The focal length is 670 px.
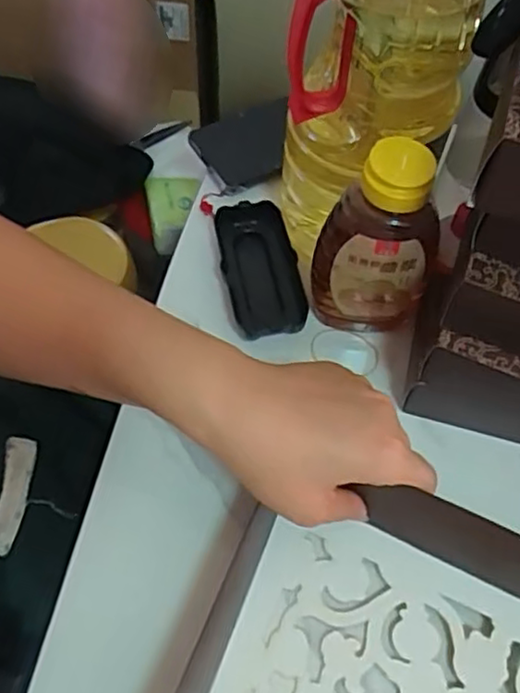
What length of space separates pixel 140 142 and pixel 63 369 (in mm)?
398

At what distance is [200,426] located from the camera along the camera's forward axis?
0.331 metres

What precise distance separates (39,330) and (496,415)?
27.6 centimetres

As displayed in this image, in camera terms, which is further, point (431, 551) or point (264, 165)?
point (264, 165)

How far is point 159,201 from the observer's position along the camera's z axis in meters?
0.643

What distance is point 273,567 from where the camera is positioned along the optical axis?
0.403 m

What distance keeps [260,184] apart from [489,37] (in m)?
0.221

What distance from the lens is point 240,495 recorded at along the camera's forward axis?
0.420m

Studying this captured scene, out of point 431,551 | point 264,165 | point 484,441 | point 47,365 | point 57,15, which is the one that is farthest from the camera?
point 57,15

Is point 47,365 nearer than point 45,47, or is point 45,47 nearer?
point 47,365

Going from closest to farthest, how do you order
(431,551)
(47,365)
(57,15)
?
(47,365) → (431,551) → (57,15)

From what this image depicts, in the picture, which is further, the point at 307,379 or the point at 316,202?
the point at 316,202

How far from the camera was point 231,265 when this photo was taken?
1.599 ft

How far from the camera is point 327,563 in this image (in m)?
0.404

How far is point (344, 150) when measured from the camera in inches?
16.19

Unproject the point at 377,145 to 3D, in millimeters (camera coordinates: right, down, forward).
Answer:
(67, -115, 366)

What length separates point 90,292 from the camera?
0.342 meters

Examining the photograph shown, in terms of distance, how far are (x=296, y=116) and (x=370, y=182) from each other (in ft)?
0.292

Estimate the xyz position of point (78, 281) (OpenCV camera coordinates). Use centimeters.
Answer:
(-9.5, -3.5, 34.8)

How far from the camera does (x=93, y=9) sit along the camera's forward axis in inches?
23.45

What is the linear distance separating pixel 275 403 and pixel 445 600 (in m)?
0.157

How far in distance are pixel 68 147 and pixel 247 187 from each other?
9.28 inches

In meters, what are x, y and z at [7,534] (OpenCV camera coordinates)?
(-0.147, 0.107, 0.412)
